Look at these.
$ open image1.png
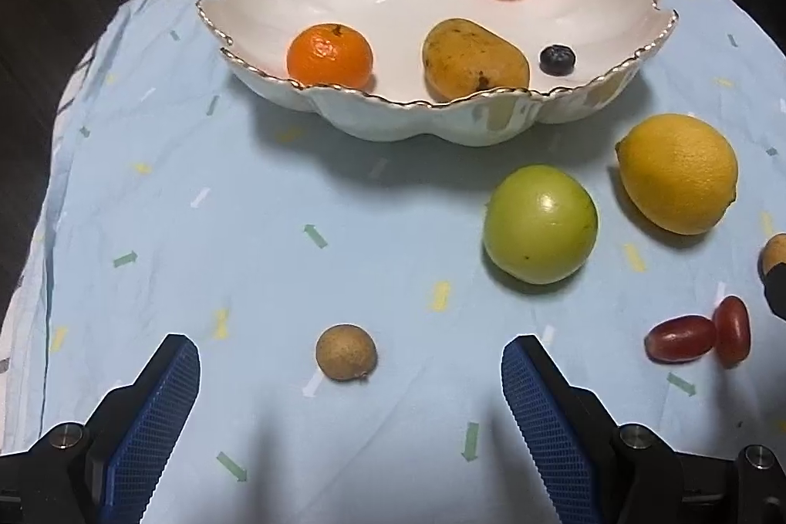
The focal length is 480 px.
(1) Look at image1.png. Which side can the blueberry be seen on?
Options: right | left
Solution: right
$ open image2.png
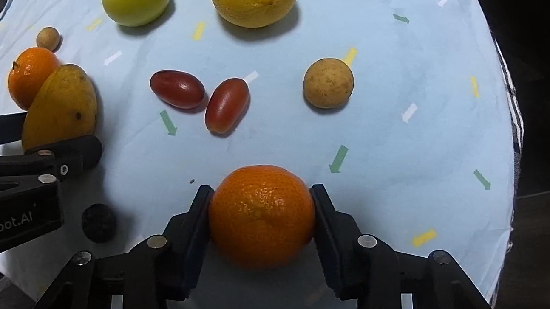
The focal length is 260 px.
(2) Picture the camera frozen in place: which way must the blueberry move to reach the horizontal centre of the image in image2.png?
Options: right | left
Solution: right
